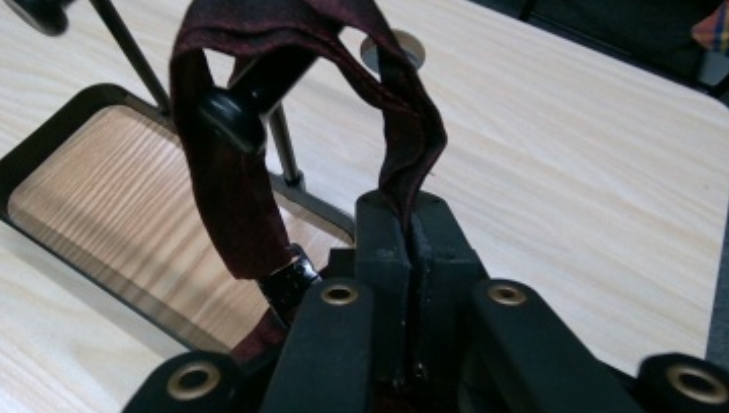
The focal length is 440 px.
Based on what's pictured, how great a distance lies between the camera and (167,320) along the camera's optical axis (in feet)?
0.761

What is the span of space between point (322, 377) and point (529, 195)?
0.257m

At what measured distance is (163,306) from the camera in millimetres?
235

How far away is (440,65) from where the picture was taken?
12.93 inches

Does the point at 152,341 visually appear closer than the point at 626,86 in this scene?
Yes

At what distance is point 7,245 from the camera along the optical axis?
25.2 cm

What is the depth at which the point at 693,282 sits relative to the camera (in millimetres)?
266

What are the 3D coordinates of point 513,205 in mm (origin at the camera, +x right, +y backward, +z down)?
(95, -282, -1)

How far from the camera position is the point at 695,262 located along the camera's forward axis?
0.271 metres

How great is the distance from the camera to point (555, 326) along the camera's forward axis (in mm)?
64

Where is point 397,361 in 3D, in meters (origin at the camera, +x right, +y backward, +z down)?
(0.006, -0.082, 0.029)

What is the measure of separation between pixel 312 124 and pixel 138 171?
114 mm

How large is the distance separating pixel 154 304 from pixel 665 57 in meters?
1.392

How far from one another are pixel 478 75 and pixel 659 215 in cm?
15.3

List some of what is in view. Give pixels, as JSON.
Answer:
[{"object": "strap", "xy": [235, 148]}]

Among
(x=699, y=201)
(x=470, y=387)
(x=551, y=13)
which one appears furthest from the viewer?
(x=551, y=13)

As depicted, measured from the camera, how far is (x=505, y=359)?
0.195 feet

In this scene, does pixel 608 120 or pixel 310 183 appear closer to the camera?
pixel 310 183
